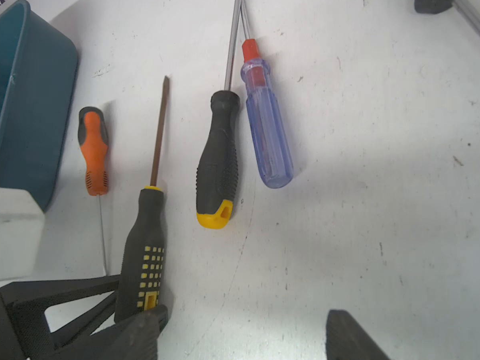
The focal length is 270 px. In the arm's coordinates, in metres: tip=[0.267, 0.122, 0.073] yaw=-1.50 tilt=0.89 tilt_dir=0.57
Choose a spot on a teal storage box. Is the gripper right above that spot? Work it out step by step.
Teal storage box: pixel (9, 126)
Where the gripper would land: (291, 297)
Offset right in the picture ≈ -0.255 m
Offset up in the picture ≈ 0.130 m
Picture right, in the arm's axes = (cos(yaw), sin(yaw)) = (cos(-1.50), sin(-1.50)) = (0.071, -0.997)
Picture up, in the arm's axes = (-sin(yaw), cos(yaw)) = (0.997, 0.071)
Move = offset right · picture right + offset up · picture up = -0.255 · (0.071, -0.997) + 0.130 · (0.997, 0.071) = (0.112, 0.263) m
Goal = tip + move = (0.267, 0.122) + (0.112, 0.263) = (0.379, 0.385) m
Distance to move = √(0.112² + 0.263²) = 0.286 m
Lined up (within 0.02 m)? 0.286 ≥ 0.02, so no
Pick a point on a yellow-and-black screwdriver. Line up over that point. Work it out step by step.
Yellow-and-black screwdriver: pixel (145, 243)
Where the gripper would land: (291, 297)
Offset right in the picture ≈ -0.096 m
Offset up in the picture ≈ 0.027 m
Picture right, in the arm's axes = (cos(yaw), sin(yaw)) = (cos(-1.50), sin(-1.50)) = (0.071, -0.997)
Picture up, in the arm's axes = (-sin(yaw), cos(yaw)) = (0.997, 0.071)
Move = offset right · picture right + offset up · picture up = -0.096 · (0.071, -0.997) + 0.027 · (0.997, 0.071) = (0.020, 0.098) m
Goal = tip + move = (0.267, 0.122) + (0.020, 0.098) = (0.287, 0.220) m
Distance to move = √(0.020² + 0.098²) = 0.100 m
Lined up before the move (within 0.02 m)? 0.100 ≥ 0.02, so no
